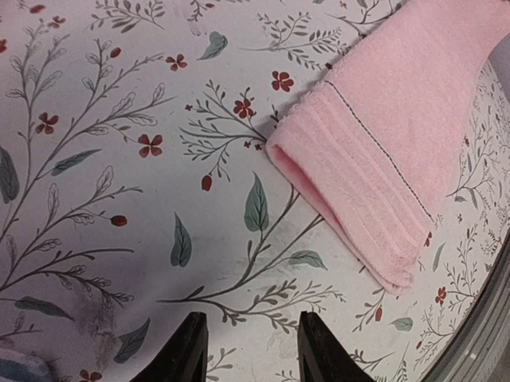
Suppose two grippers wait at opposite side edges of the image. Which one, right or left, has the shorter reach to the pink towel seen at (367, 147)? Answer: Right
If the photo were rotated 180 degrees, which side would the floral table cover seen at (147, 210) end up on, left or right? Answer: Right
